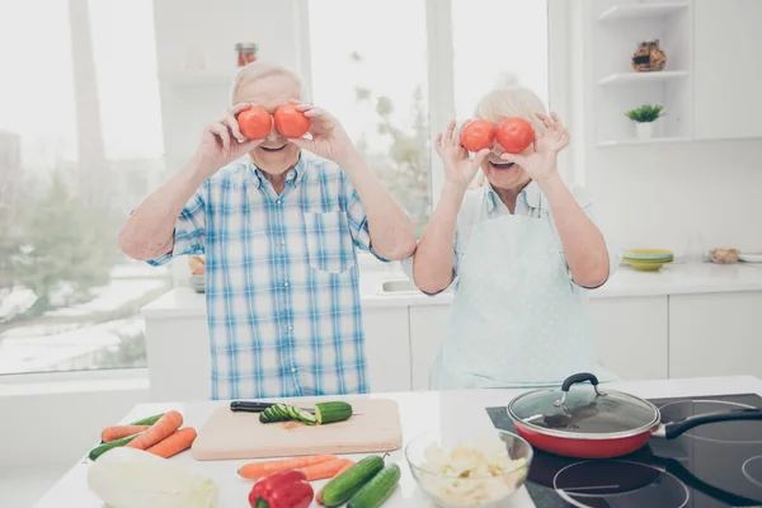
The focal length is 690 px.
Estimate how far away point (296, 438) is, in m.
1.283
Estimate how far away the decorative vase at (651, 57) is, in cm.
330.5
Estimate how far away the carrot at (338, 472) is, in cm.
114.6
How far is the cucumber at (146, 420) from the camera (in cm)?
138.1
